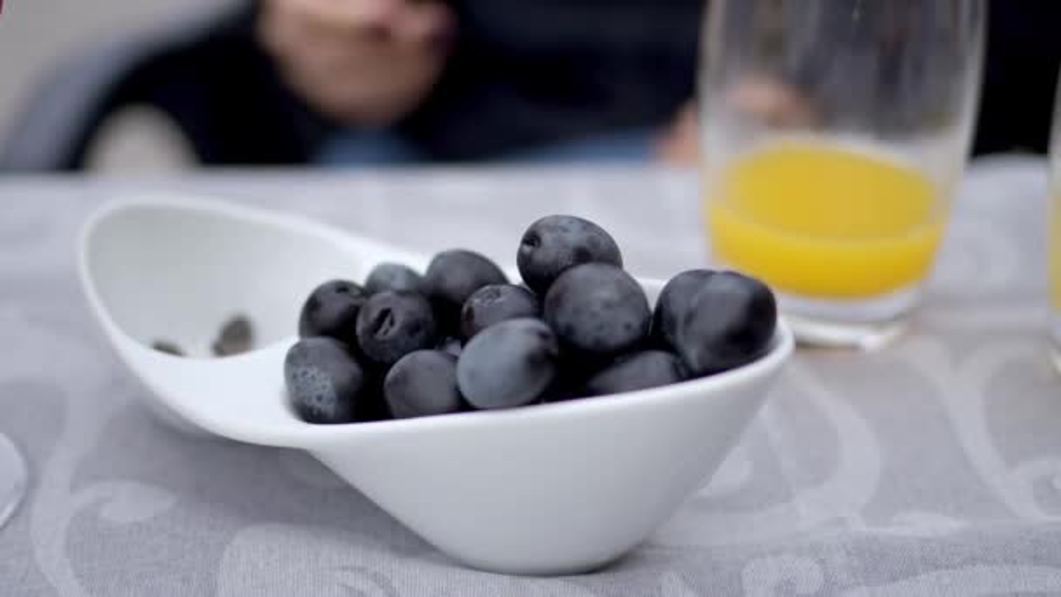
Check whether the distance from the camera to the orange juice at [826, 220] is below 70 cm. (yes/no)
yes

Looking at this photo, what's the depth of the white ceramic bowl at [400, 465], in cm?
33 cm

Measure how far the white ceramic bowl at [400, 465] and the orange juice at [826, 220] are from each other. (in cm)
17 cm

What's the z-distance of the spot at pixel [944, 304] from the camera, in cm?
46 cm

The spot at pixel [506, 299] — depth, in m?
0.34 m

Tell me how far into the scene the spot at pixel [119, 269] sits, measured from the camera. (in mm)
402 mm

